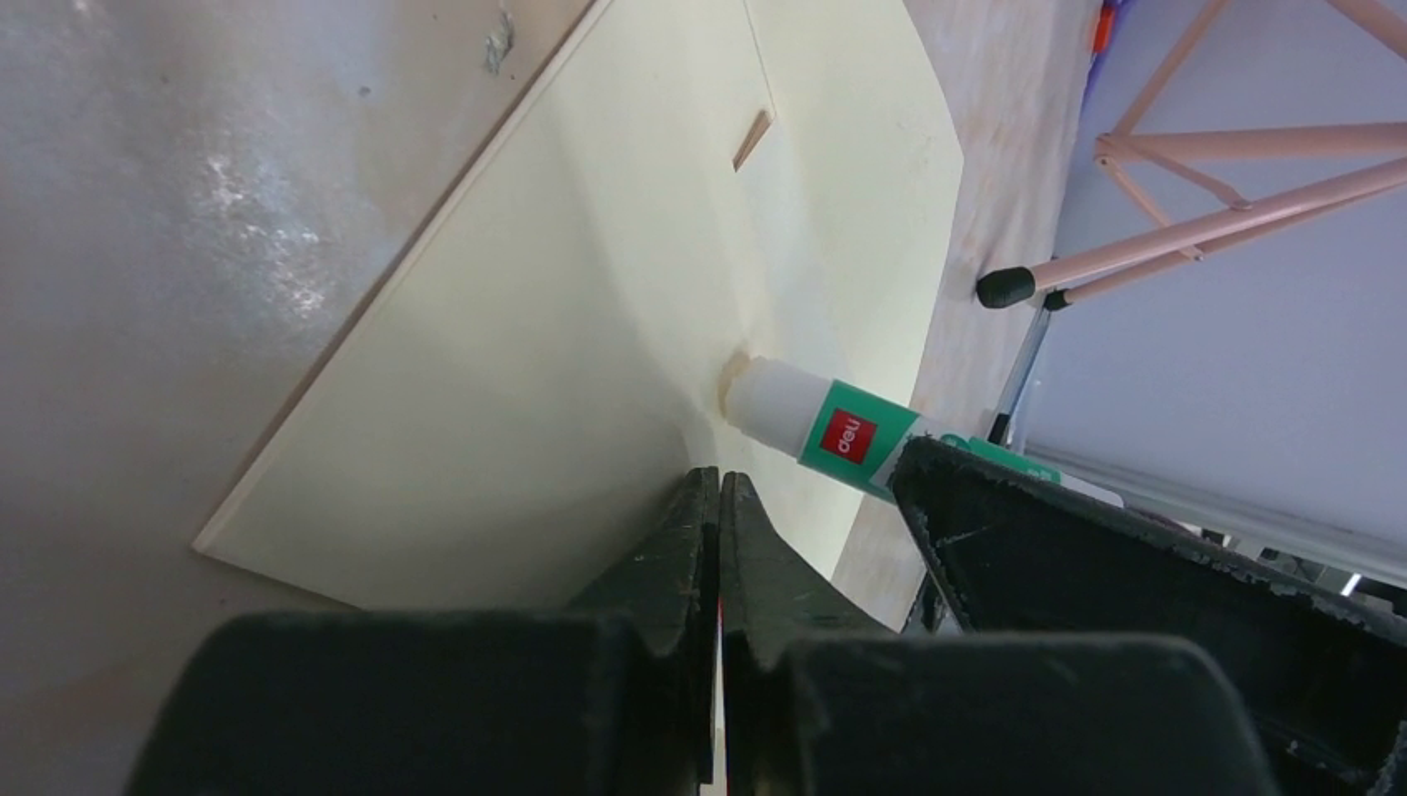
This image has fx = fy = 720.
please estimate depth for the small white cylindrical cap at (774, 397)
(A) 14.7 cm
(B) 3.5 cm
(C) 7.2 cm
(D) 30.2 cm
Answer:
(A)
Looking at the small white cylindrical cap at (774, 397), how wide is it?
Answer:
2.0 cm.
